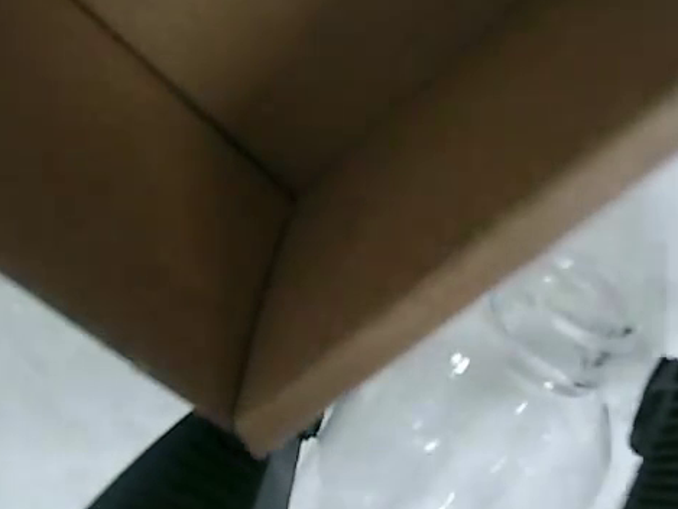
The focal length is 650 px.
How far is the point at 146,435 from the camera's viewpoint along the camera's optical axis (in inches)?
5.71

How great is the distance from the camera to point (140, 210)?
0.269 feet

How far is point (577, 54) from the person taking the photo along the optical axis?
71 millimetres

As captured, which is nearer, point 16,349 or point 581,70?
point 581,70

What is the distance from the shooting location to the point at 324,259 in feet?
0.283

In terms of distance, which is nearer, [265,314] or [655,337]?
[265,314]

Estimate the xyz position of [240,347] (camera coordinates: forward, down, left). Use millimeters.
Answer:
(81, 12, 12)

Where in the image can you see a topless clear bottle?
(482, 463)

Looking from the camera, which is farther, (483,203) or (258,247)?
(258,247)

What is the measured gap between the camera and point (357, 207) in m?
0.090

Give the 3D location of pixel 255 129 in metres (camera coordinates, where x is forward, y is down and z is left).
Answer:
(0.109, -0.020, 0.014)

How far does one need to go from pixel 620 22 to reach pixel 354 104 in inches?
1.82

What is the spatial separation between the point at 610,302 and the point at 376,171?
56mm

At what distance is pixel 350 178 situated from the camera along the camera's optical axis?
0.330ft

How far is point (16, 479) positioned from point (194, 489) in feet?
0.284

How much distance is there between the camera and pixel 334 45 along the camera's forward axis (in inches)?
4.00

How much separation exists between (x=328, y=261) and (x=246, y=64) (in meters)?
0.038

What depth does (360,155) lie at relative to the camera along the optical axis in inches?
4.12
